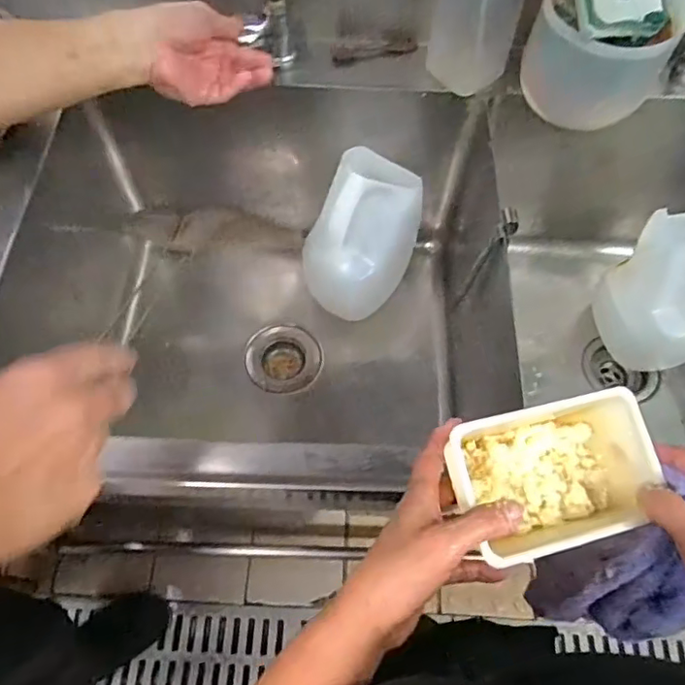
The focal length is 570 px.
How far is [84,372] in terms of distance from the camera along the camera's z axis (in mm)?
328

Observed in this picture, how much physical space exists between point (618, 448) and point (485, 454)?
95 mm

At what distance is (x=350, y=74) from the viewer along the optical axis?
76.7 centimetres

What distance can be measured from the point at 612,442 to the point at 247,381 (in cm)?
55.4

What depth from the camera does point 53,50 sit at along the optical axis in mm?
508

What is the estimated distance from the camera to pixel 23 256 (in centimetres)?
62.9

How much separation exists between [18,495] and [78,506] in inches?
1.50

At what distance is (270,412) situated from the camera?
0.822 m

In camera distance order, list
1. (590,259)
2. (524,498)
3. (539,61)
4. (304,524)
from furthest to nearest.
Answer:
1. (304,524)
2. (590,259)
3. (539,61)
4. (524,498)

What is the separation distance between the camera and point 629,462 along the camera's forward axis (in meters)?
0.404

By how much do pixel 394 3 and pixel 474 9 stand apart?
123 mm

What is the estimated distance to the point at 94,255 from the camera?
31.44 inches

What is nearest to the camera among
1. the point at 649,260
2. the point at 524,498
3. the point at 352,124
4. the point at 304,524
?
the point at 524,498

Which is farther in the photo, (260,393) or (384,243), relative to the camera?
(260,393)

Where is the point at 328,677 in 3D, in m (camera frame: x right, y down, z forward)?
(-0.008, 0.180, 0.306)

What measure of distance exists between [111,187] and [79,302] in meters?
0.177

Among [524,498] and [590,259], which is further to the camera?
[590,259]

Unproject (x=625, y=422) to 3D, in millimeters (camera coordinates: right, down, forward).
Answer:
(199, 56, 401)

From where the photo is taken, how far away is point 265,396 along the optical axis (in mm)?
837

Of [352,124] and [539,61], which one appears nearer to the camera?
[539,61]

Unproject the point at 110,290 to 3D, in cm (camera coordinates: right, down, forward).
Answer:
(-34.7, -7.8, 85.0)

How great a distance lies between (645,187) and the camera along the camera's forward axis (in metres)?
0.841

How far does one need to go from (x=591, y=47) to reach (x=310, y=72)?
36.3 cm
